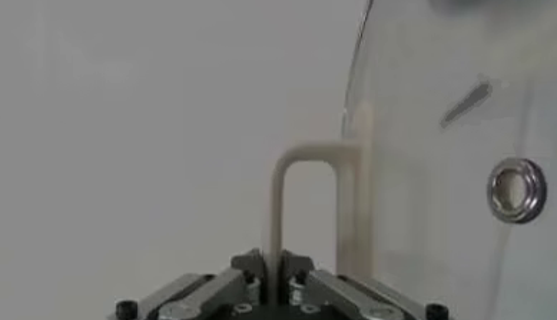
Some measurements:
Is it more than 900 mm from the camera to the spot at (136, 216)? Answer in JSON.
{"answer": false}
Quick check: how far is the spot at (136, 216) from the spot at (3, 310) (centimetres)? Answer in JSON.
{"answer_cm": 17.7}
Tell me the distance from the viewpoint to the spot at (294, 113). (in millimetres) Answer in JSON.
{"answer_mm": 539}
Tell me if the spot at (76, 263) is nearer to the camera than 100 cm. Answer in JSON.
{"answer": true}
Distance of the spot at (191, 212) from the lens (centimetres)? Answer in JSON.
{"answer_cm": 51.9}
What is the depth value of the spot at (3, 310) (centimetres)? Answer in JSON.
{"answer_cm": 49.2}
